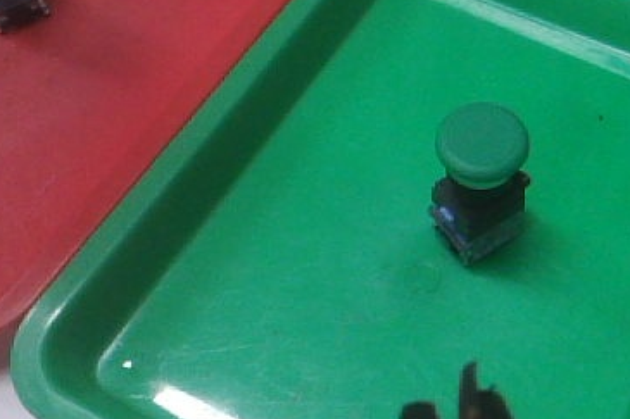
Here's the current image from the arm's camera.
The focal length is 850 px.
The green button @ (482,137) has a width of 4 centimetres.
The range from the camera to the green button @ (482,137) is 34 centimetres.
